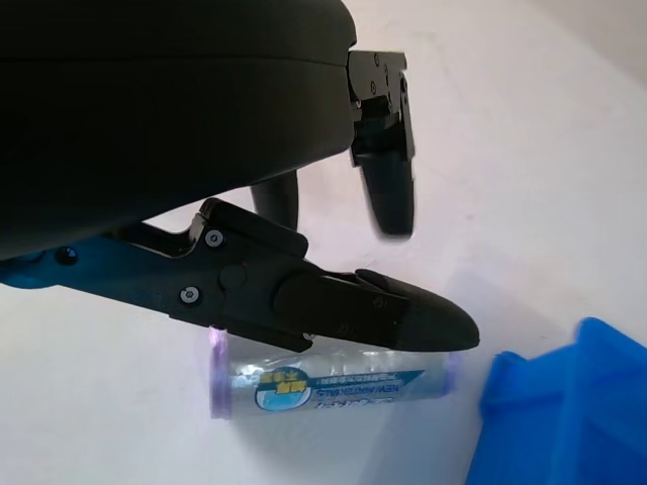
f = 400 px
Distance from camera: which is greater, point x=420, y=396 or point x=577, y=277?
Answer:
Point x=577, y=277.
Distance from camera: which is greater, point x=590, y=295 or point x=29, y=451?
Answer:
Point x=590, y=295.
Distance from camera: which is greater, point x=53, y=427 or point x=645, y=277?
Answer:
Point x=645, y=277.
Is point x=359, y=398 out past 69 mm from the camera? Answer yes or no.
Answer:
Yes.
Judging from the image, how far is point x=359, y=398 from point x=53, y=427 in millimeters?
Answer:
137 mm.
